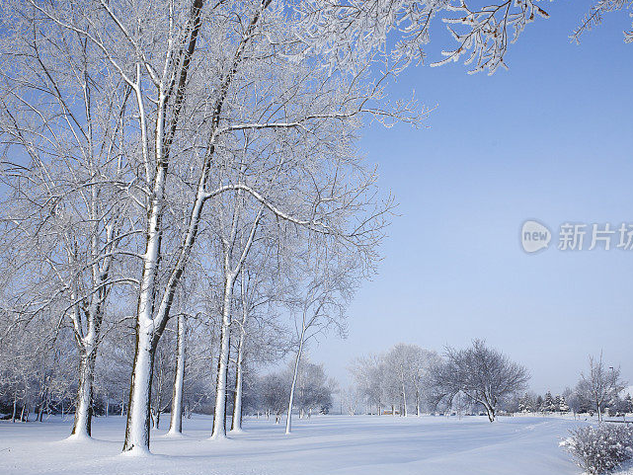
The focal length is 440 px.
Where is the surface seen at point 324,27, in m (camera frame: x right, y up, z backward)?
(0.08, 2.07, -4.32)

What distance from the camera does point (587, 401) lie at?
6697 cm

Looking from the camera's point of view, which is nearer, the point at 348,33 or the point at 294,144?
the point at 348,33

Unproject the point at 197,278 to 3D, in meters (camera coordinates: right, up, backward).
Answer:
(-2.70, -0.95, -10.26)

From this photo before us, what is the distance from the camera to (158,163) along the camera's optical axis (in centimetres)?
928

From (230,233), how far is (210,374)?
11.0 metres

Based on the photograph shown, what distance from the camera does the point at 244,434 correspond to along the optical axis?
22.1 metres

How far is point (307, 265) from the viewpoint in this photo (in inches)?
382

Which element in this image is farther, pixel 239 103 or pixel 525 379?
pixel 525 379

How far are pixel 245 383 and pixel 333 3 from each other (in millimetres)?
43773

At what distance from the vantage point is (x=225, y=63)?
8790 millimetres

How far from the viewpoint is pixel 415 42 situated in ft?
14.4

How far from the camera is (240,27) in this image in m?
9.46

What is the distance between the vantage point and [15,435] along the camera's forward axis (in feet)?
64.2

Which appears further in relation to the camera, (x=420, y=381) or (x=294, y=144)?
(x=420, y=381)

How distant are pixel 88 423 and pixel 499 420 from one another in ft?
129

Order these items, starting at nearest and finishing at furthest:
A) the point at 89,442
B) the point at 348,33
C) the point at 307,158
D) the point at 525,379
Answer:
the point at 348,33 < the point at 307,158 < the point at 89,442 < the point at 525,379

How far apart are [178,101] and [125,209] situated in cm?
258

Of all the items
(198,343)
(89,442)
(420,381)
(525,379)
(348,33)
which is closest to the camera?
(348,33)

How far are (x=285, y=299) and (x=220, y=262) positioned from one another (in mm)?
10016

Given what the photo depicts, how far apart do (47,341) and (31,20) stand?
7979 mm

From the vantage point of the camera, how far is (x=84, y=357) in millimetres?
13448

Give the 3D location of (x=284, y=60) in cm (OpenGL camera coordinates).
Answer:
(-68, 387, -965)
